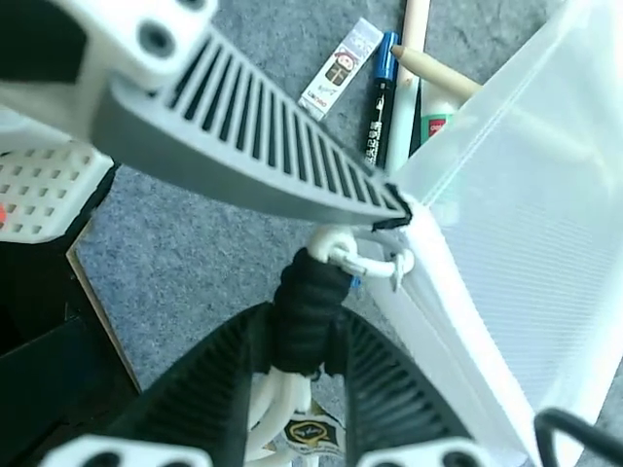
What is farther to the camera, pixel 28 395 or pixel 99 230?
pixel 99 230

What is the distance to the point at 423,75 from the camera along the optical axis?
21.7 cm

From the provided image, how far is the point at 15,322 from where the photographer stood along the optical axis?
232 millimetres

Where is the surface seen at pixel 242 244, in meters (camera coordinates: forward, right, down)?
(0.243, -0.044, 0.006)

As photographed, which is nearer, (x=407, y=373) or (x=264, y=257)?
(x=407, y=373)

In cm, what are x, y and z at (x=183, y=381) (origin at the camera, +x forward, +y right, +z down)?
(9.5, -3.0, 3.2)

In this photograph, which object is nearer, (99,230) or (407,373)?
(407,373)

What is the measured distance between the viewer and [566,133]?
0.255 meters

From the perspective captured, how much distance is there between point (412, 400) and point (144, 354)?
19.2cm

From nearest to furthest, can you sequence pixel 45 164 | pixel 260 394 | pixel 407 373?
pixel 407 373 → pixel 260 394 → pixel 45 164

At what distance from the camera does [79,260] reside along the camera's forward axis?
236 millimetres

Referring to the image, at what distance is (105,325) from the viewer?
237 millimetres

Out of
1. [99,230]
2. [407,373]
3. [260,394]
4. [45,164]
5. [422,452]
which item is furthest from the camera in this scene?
[99,230]

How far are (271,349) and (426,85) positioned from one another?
0.173 m

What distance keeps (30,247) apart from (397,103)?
0.686 feet

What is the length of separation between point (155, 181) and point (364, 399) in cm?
18.7

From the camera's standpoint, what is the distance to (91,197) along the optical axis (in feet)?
0.756

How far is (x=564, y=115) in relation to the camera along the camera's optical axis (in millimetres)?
254

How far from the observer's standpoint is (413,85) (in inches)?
9.32

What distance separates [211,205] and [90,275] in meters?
0.075

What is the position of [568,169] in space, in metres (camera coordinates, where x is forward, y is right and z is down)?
(0.256, 0.142, -0.037)

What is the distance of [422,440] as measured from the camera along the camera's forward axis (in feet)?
0.266

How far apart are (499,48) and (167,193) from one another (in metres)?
0.202
